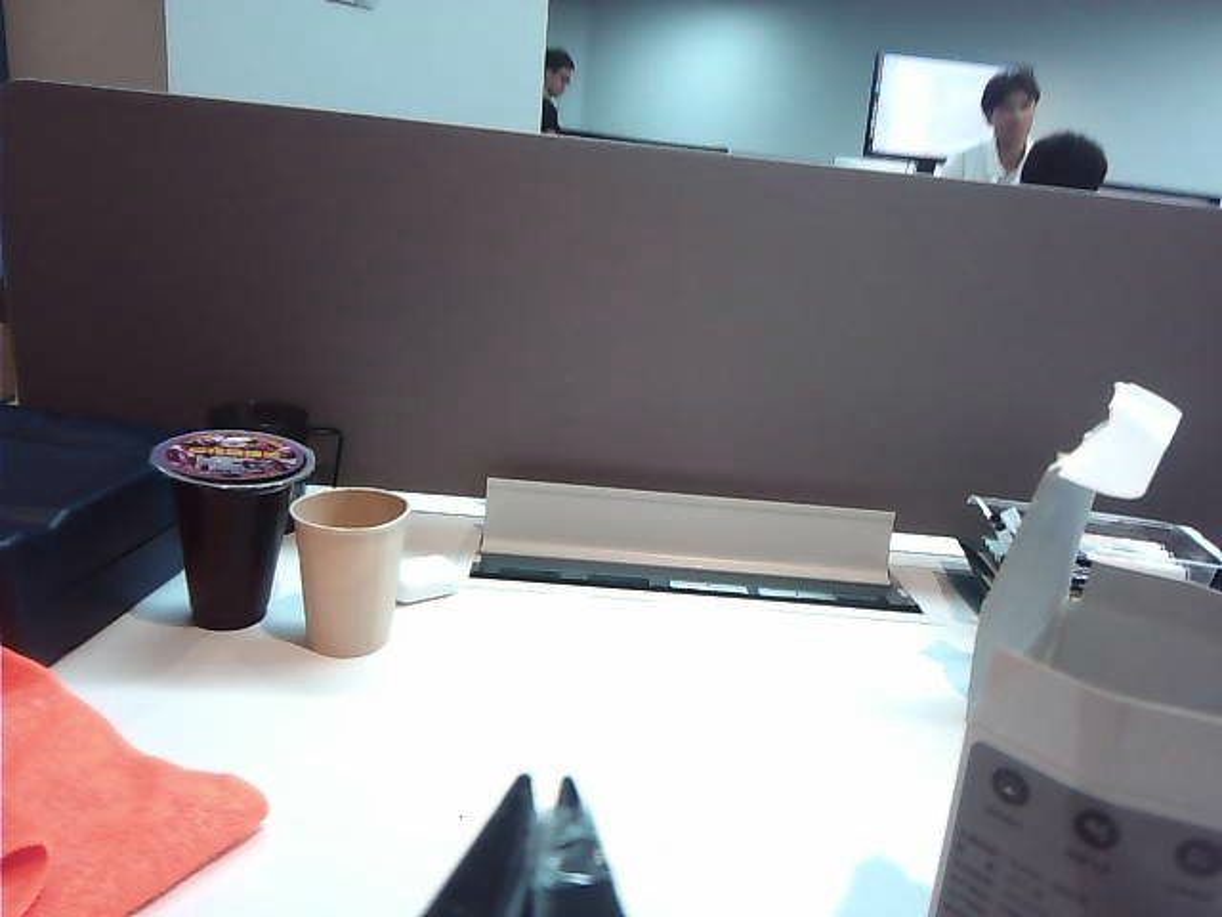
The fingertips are 23.4 centimetres off the table.
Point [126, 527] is 6.2 centimetres above the table.
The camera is 29.8 centimetres above the table.
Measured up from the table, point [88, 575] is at 4.5 centimetres.
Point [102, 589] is 2.9 centimetres above the table.
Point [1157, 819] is 14.9 centimetres above the table.
